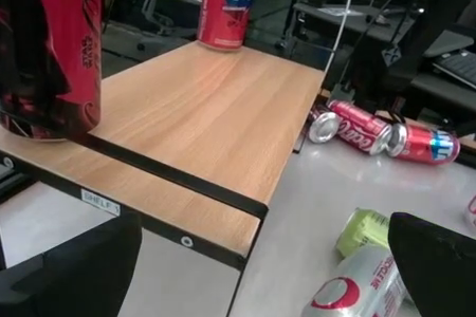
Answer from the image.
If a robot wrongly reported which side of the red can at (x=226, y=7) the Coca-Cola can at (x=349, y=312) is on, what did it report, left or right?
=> Left
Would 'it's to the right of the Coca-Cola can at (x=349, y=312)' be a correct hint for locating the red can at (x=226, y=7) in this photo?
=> No
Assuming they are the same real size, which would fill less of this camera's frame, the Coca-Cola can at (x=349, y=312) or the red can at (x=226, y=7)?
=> The red can
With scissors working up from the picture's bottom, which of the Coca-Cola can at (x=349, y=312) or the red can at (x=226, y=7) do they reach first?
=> The Coca-Cola can
